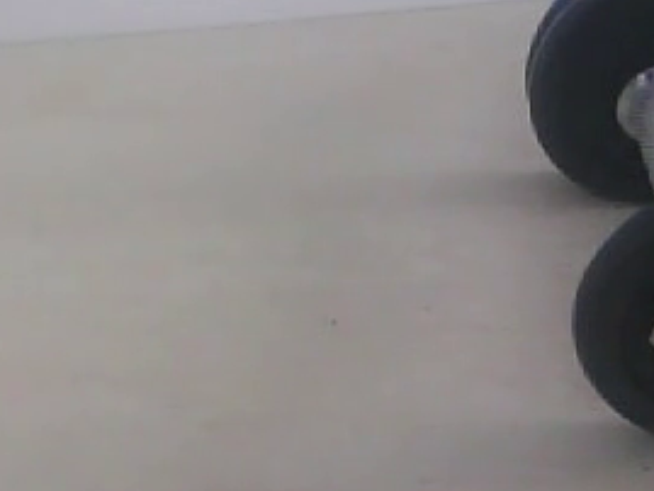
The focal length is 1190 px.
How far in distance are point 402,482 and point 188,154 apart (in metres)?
0.238

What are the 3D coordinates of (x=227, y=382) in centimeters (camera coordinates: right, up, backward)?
(-3.4, -4.7, -41.1)

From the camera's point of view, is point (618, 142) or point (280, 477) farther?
point (618, 142)

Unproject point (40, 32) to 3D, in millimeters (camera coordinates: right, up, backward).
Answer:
(-162, 121, -674)

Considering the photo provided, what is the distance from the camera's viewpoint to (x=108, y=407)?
400 millimetres

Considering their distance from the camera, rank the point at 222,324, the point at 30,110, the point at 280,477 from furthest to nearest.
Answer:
the point at 30,110 → the point at 222,324 → the point at 280,477

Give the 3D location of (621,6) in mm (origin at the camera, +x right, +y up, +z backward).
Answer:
(100, 82, -440)

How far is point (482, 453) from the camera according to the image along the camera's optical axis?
1.240ft

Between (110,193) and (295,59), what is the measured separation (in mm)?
158

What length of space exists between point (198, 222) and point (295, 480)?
6.47 inches

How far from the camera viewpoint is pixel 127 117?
23.27 inches

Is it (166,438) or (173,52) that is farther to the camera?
(173,52)

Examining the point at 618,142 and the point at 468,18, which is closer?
the point at 618,142

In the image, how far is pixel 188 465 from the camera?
375 mm

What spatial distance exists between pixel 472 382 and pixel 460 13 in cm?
32.5

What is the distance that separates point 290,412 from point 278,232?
0.117m

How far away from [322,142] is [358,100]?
0.046m

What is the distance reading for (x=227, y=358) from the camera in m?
0.423

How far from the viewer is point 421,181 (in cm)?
52.7

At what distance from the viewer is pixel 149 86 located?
62.1cm

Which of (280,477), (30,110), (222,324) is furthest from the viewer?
(30,110)

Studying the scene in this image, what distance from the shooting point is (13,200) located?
524 millimetres

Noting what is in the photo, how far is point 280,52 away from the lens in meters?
0.652
